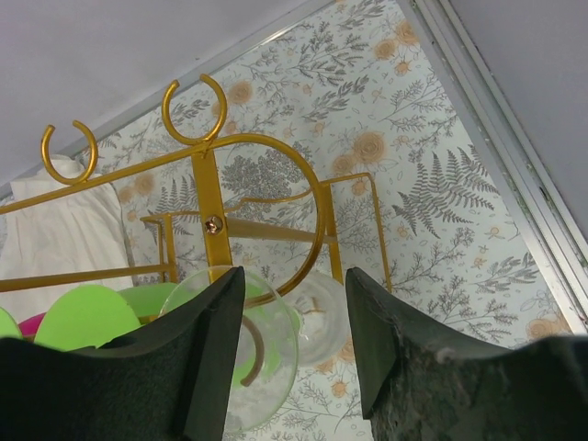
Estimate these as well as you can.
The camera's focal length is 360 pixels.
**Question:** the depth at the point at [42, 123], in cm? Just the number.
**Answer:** 58.9

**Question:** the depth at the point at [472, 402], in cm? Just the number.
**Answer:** 4.7

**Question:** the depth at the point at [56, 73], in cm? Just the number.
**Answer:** 50.8

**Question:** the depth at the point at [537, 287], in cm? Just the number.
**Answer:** 41.3

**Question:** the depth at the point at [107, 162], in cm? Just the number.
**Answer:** 61.9

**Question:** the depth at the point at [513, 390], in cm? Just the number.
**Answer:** 3.8

